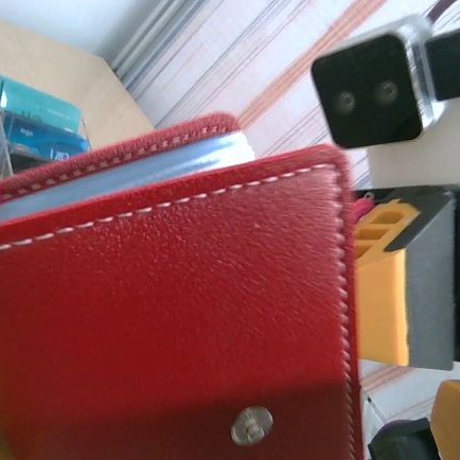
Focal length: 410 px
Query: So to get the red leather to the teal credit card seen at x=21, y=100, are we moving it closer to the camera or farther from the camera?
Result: farther
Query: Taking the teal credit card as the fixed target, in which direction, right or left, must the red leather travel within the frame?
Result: left
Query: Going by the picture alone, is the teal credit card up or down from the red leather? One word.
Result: up
